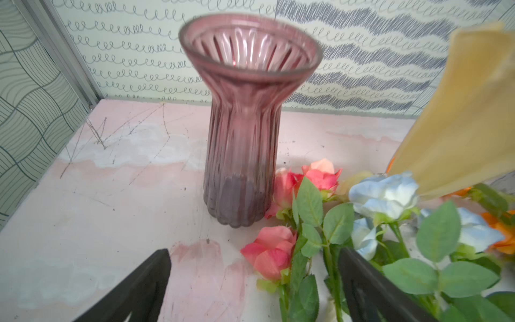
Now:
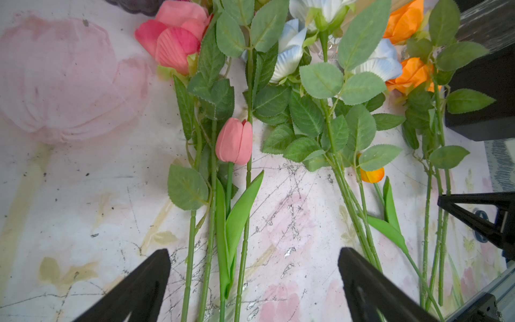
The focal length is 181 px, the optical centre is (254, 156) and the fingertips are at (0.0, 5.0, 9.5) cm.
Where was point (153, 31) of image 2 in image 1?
[254, 250]
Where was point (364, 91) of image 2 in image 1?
[470, 282]
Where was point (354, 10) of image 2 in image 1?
[417, 211]
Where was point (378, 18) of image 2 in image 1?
[448, 218]
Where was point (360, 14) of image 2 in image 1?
[428, 217]
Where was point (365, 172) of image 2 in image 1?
out of view
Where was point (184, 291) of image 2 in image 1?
out of view
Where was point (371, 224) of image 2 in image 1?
out of view
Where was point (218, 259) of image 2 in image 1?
out of view
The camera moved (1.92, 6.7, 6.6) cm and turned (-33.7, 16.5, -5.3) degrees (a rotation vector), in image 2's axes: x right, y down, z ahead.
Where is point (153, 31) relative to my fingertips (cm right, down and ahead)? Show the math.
In image 1: (254, 250)
Lens distortion: small, but non-square pixels can throw off triangulation
Depth ≈ 15.4 cm
Right of the camera ≈ -8.6 cm
Down from the camera ≈ -10.0 cm
From the fingertips = (right, down, depth) - fingertips = (-8.6, -10.0, 15.4) - (0.0, 5.0, 9.5) = (-8.6, -15.0, 5.9) cm
If I closed now, would that point be between the fingertips? no
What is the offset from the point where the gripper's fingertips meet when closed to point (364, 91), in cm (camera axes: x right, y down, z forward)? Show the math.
In image 1: (470, 282)
Lens distortion: small, but non-square pixels can throw off triangulation
Depth ≈ 20.7 cm
Right of the camera ≈ 12.7 cm
Down from the camera ≈ -7.0 cm
From the fingertips = (right, down, depth) - fingertips = (12.7, -7.0, 20.7) - (0.0, 5.0, 9.5) = (12.7, -12.0, 11.2) cm
If I closed now, would that point be between the fingertips? no
